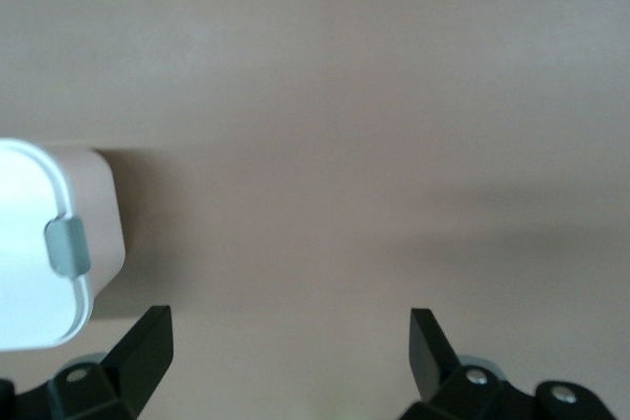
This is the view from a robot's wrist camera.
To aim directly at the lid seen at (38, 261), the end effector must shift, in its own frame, down.
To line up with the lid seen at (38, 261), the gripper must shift left.
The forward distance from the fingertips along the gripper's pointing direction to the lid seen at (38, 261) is 26.3 cm.
